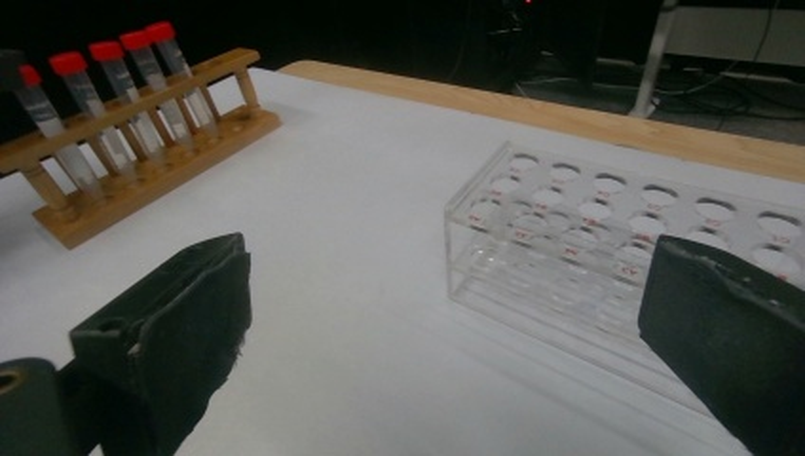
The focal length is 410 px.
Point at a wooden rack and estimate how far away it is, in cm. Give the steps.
Location: (74, 215)
Edges: (41, 194), (258, 105)
Size in pixels = sqrt((258 - 41)^2 + (194 - 105)^2) = 235 px
True size: about 21.8 cm
Distance = focal length * true size / size in pixels = 410 * 21.8 / 235 = 38.0 cm
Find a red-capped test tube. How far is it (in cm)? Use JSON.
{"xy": [69, 61], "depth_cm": 31.5}
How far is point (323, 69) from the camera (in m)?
0.667
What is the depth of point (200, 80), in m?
0.394
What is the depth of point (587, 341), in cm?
22.7
